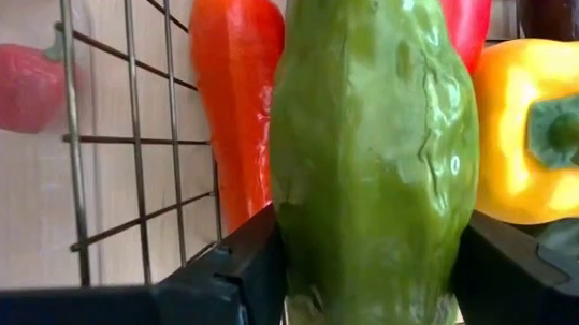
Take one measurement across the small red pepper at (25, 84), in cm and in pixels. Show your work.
Physical size ≈ 3.5 cm
Edges: (24, 47), (28, 132)
Size in the image = √((28 - 24)² + (132 - 47)²) = 85 px
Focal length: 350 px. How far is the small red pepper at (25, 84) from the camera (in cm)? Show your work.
Distance from the camera = focal length × physical size / size in the image = 350 × 3.5 / 85 = 14.4 cm
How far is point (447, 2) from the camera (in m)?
0.112
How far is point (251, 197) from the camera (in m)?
0.138
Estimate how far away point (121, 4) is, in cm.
16.3
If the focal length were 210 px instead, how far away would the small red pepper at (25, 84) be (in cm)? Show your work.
Distance from the camera = focal length × physical size / size in the image = 210 × 3.5 / 85 = 8.6 cm
